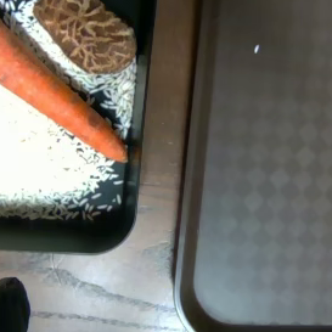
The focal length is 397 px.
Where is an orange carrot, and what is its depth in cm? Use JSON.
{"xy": [25, 78], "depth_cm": 23.0}
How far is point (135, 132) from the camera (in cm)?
26.5
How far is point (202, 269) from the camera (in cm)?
28.2
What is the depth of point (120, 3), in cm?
25.8
